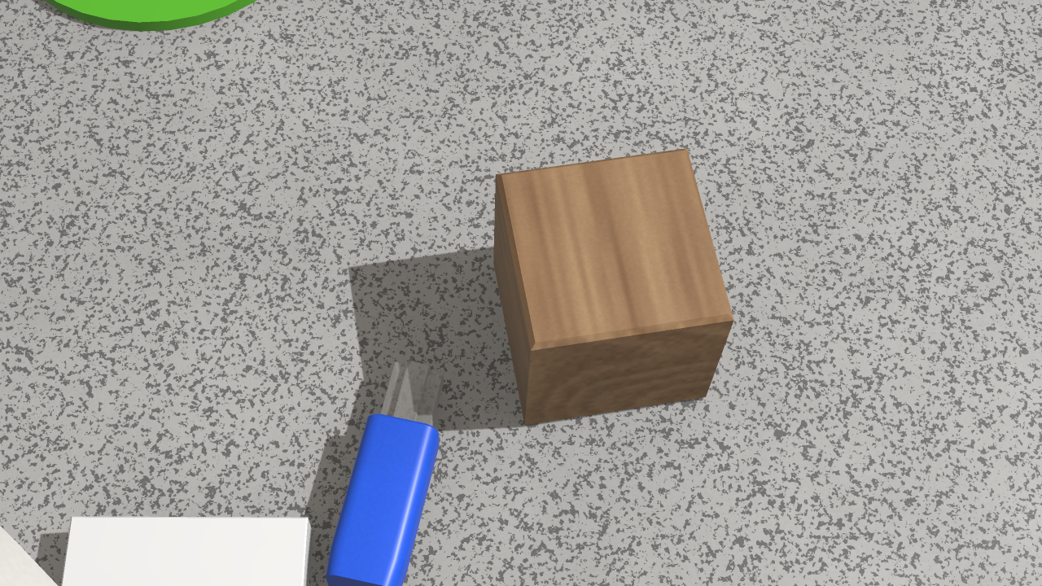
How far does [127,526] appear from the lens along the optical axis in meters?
0.314

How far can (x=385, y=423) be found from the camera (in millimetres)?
323

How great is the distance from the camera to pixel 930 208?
0.370 m

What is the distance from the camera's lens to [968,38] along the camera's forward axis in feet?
1.299

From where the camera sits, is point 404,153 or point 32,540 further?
point 404,153

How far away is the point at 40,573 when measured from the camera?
5.24 inches

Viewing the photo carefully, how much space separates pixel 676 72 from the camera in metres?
0.388

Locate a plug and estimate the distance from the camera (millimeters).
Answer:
(388,483), 317 millimeters

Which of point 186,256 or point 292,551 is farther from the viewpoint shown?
point 186,256

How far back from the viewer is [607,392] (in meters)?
0.329

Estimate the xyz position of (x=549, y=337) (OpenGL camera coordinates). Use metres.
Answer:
(0.006, -0.009, -0.301)

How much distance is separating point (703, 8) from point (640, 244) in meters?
0.113

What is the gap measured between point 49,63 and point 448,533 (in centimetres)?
17.0

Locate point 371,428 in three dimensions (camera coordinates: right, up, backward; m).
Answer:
(-0.034, -0.031, -0.323)

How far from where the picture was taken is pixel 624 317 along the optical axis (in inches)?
11.96

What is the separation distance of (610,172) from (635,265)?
2.4cm

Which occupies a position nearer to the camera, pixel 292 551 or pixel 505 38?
pixel 292 551

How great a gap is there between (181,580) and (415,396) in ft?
0.215
